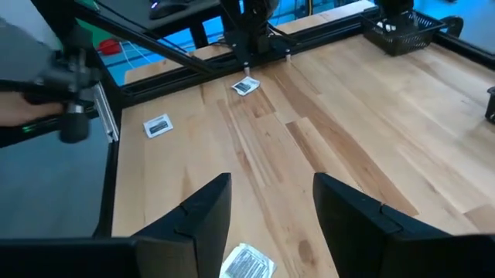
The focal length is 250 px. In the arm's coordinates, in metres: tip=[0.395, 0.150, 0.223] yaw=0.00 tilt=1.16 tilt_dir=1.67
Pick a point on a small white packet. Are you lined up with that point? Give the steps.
Small white packet: pixel (158, 126)
Spot straight below the gripper: below the picture
Error right in the picture ≈ -0.250 m
Error up in the picture ≈ 0.316 m
Picture right, in the arm's axes = (cos(yaw), sin(yaw)) = (cos(0.00), sin(0.00)) = (1.000, 0.000)
Picture up, in the arm's axes = (-sin(yaw), cos(yaw)) = (0.000, 1.000)
Move = error right × picture right + error up × picture up = -0.250 × (1.000, 0.000) + 0.316 × (0.000, 1.000) = (-0.250, 0.316) m
Target = tip + move = (0.395, 0.150) + (-0.250, 0.316) = (0.145, 0.466) m
Length of the move = √((-0.250)² + 0.316²) = 0.403 m
Lined up (within 0.02 m)? 0.403 ≥ 0.02, so no
